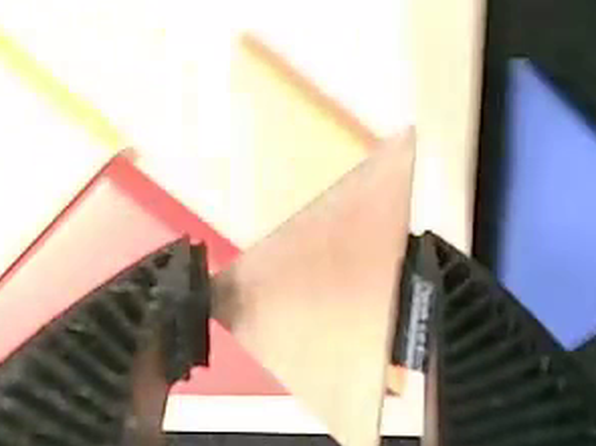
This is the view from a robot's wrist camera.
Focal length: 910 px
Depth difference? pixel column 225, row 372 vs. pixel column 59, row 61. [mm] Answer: 26 millimetres.
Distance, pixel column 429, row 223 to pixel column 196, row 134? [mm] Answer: 43 millimetres.
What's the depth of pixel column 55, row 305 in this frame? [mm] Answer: 173 millimetres.
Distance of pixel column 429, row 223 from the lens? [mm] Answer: 160 millimetres.
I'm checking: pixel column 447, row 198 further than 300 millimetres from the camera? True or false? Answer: False.
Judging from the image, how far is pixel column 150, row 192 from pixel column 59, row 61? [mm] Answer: 27 millimetres.
